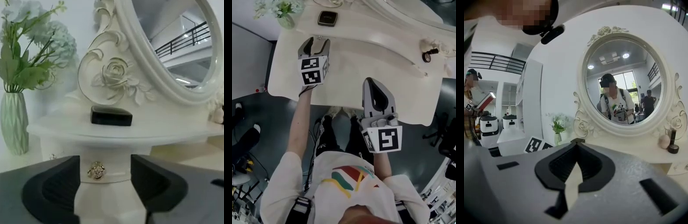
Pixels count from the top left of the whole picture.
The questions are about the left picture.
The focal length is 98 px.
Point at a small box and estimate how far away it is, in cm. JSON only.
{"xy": [111, 115], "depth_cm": 14.7}
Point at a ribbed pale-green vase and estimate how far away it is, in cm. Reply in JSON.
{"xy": [14, 122], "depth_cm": 13.9}
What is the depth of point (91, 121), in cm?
14.9
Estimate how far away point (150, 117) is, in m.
0.258
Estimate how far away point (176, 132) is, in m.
0.140
